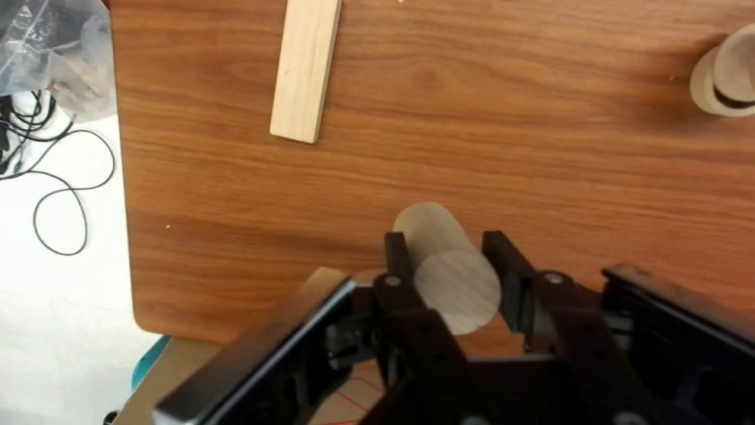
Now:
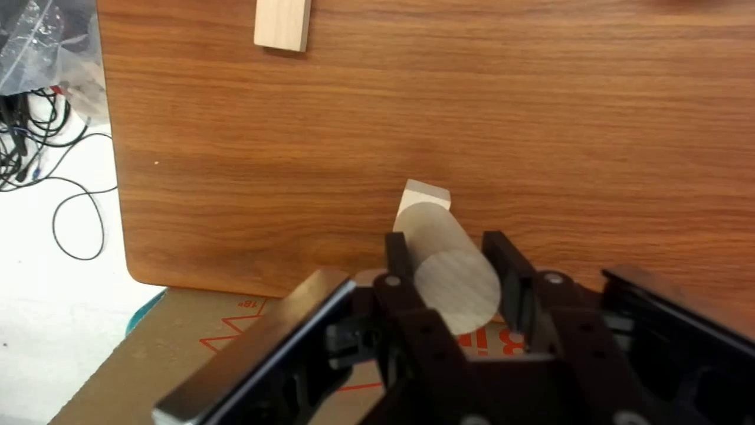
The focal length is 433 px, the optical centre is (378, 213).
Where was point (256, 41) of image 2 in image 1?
[271, 131]
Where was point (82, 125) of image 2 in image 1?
[67, 121]
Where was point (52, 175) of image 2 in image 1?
[34, 169]
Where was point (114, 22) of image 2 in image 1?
[132, 97]
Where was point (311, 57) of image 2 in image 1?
[322, 144]
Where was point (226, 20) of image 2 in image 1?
[243, 105]
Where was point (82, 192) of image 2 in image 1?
[66, 188]
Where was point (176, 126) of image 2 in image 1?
[189, 195]
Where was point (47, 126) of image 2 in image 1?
[31, 120]
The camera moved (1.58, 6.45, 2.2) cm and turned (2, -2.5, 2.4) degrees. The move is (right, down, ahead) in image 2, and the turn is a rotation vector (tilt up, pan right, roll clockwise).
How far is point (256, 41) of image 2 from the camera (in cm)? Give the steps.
Match in image 1: (271, 131)
Lens distortion: small
With the camera's turn undone = (271, 131) rotated by (-2, 2.5, -2.4) degrees = (288, 151)
Parallax in y = 151 - 41 = 110 px
Pixels from centre = 151 - 213 = -62 px
Depth = (focal length · move down - pixels from centre · move ahead) / parallax = (433 · 6.45 - (-62) · 2.2) / 110 = (2792.85 - (-136.4)) / 110 = 2929.25 / 110 = 26.6 cm
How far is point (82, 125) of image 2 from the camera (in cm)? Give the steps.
Match in image 1: (67, 121)
Lens distortion: small
With the camera's turn undone = (67, 121) rotated by (-2, 2.5, -2.4) degrees = (93, 151)
Parallax in y = 151 - 125 = 26 px
Pixels from centre = 151 - 213 = -62 px
Depth = (focal length · move down - pixels from centre · move ahead) / parallax = (433 · 6.45 - (-62) · 2.2) / 26 = (2792.85 - (-136.4)) / 26 = 2929.25 / 26 = 112.7 cm
